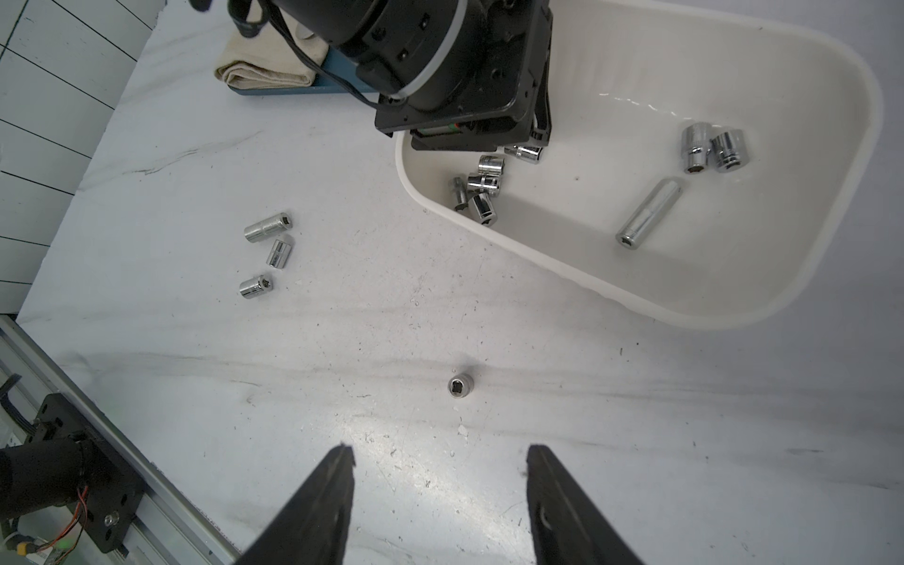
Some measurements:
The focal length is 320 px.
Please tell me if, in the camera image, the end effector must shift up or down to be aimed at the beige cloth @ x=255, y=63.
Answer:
up
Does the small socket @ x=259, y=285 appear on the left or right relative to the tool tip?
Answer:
left
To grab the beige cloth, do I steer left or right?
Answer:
left
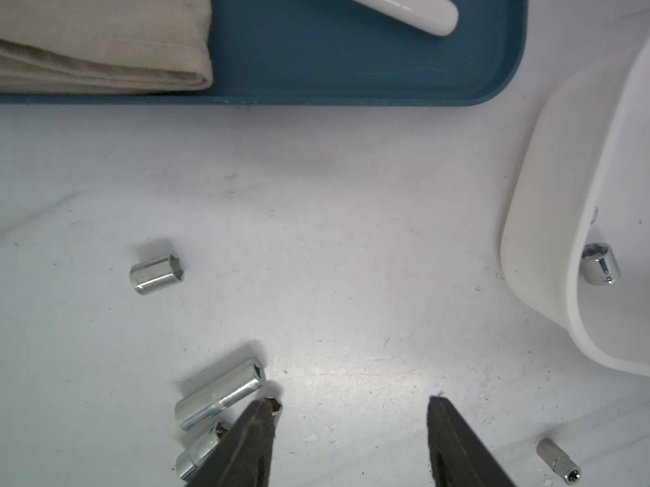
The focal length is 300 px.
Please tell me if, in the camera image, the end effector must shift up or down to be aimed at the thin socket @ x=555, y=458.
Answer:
down
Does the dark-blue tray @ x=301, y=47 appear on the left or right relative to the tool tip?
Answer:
left
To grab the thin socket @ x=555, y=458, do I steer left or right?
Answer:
right
